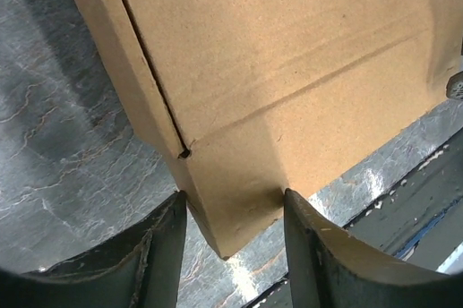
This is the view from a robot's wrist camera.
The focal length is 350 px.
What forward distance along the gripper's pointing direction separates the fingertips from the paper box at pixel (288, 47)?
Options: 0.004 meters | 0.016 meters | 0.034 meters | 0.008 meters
0.034 meters
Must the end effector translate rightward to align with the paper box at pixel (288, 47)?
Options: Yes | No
Yes
